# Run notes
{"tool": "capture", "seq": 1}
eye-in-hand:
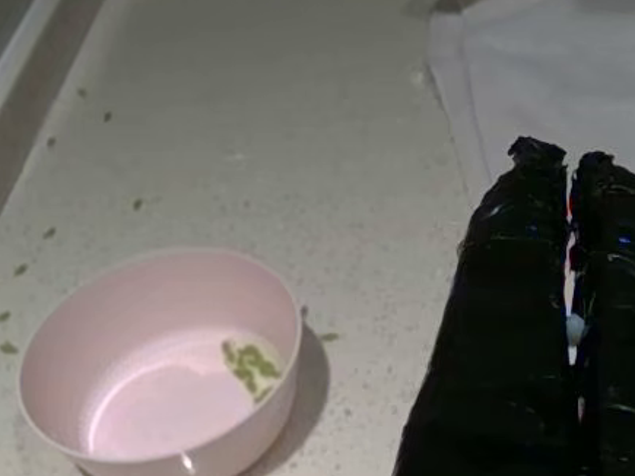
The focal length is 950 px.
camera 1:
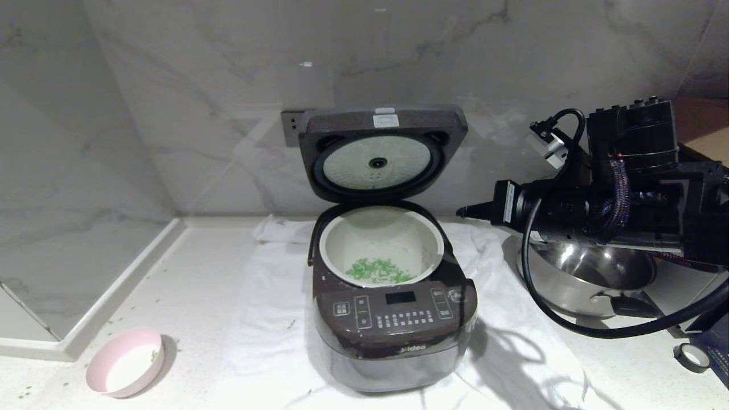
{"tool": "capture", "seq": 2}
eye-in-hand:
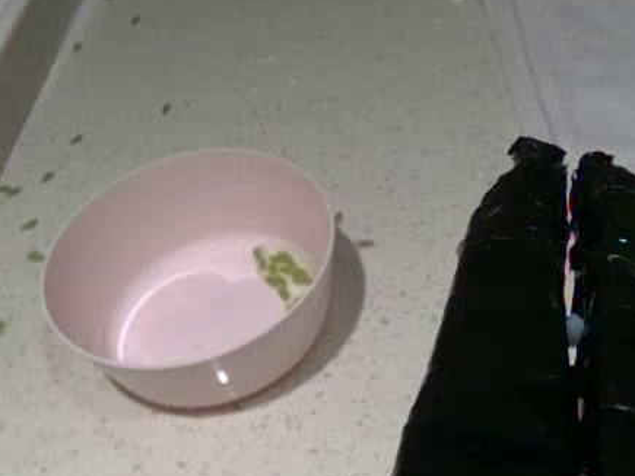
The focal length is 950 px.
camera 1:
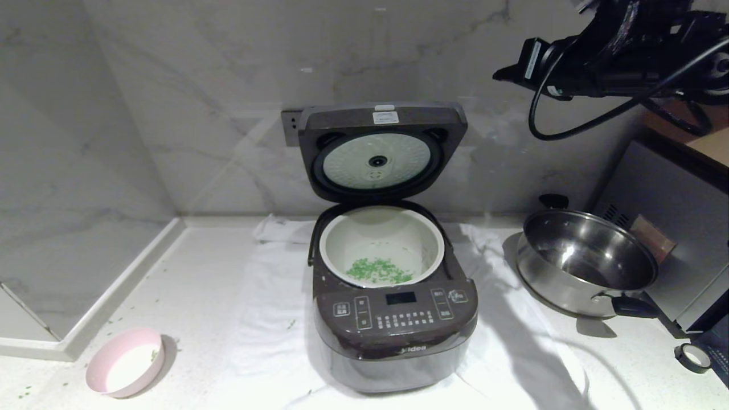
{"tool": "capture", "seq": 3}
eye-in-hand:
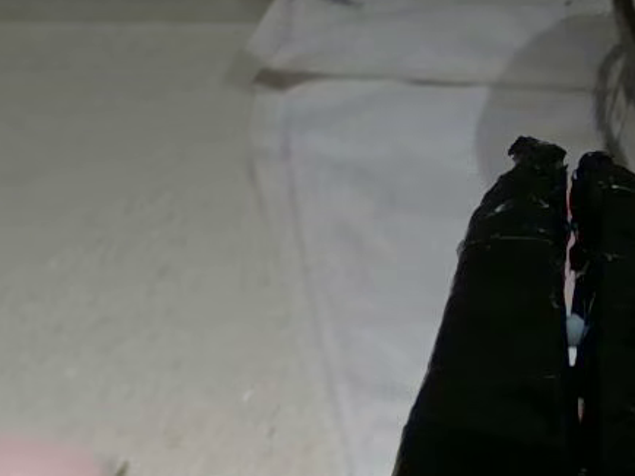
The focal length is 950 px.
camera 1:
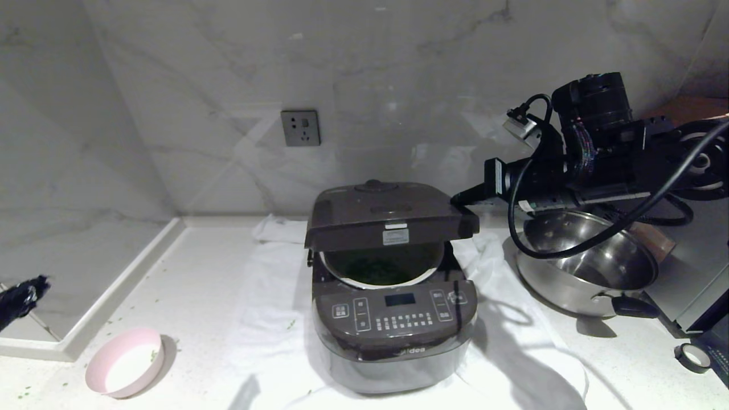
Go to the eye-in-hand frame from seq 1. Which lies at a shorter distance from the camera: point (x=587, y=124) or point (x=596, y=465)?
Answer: Point (x=596, y=465).
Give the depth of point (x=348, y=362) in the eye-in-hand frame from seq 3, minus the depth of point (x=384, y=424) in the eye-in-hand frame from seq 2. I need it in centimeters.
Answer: 15.2 centimeters.
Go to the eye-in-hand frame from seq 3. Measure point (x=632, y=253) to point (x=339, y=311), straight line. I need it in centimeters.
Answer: 43.9 centimeters.
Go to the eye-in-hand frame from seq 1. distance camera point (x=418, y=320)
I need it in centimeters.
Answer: 45.9 centimeters.
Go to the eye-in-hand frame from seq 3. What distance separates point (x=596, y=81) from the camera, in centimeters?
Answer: 64.7 centimeters.
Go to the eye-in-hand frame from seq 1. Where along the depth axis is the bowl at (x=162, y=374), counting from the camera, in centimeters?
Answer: 45.6 centimeters.
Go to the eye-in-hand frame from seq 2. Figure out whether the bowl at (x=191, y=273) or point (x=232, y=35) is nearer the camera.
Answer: The bowl at (x=191, y=273).
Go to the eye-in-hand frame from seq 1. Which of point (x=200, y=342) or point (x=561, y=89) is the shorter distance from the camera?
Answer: Point (x=200, y=342).
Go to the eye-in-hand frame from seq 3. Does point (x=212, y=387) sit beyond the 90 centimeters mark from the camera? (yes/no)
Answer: No.
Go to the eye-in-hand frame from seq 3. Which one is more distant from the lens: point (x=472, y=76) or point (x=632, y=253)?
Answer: Point (x=472, y=76).
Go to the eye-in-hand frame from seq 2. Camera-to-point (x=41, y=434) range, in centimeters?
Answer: 40.5 centimeters.
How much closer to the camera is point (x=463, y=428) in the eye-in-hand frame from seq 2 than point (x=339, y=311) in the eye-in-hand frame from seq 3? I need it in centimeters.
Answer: 45.8 centimeters.
